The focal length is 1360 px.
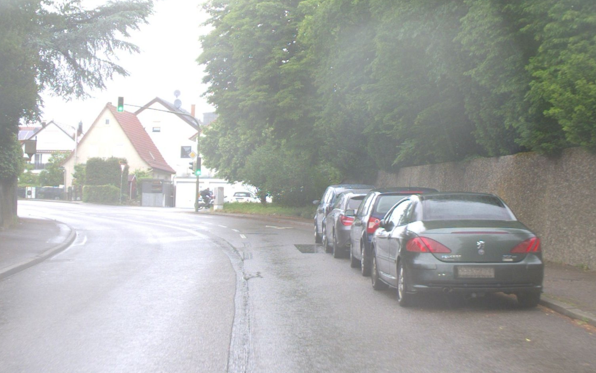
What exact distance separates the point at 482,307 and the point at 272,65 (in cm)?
4625

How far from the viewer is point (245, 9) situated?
65781 millimetres

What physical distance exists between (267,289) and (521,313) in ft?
14.9

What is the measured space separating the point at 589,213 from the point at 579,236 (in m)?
0.74

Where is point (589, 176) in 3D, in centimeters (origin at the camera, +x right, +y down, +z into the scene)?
(529, -18, 2495)

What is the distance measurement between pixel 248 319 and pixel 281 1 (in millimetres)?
47034

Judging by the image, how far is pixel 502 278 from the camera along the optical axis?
16.0m

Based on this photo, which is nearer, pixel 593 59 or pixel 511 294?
pixel 511 294

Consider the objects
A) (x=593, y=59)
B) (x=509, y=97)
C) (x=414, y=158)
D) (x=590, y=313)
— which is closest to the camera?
(x=590, y=313)

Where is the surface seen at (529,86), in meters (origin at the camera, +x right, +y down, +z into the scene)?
(4.35, -1.87, 25.82)

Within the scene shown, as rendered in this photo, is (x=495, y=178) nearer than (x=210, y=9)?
Yes

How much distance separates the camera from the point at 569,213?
86.2 ft

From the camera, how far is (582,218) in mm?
25016

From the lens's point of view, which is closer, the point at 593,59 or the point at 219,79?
the point at 593,59

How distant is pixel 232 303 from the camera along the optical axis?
1748 cm

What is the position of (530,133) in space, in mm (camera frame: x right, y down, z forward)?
(5319, -1206, 31437)

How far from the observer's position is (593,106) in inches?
862

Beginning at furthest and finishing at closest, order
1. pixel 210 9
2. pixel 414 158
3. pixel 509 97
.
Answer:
pixel 210 9 → pixel 414 158 → pixel 509 97

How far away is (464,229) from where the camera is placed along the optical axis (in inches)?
646

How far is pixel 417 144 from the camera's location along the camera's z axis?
1694 inches

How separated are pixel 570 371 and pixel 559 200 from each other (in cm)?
1609

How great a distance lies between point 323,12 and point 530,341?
1891 inches

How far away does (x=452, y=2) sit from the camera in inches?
1470
